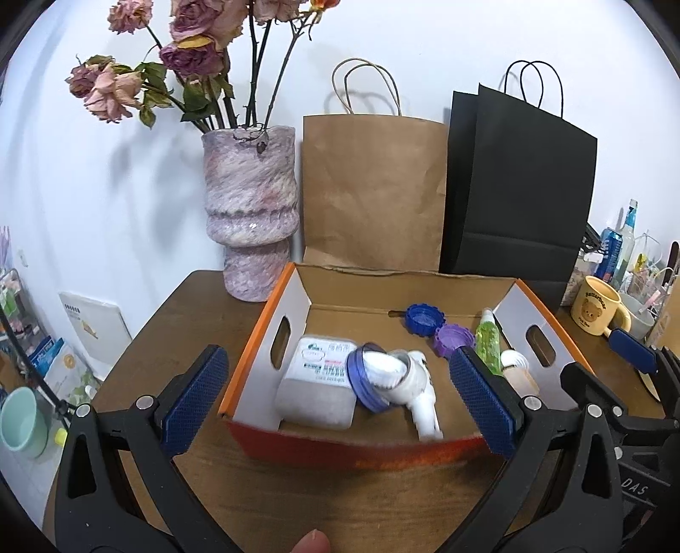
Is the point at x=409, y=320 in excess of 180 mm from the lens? yes
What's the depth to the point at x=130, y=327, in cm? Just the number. 56.5
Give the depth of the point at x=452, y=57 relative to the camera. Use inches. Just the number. 11.0
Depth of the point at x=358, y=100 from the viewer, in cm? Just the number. 33.0
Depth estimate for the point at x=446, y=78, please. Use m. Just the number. 0.299
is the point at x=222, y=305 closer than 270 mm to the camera no
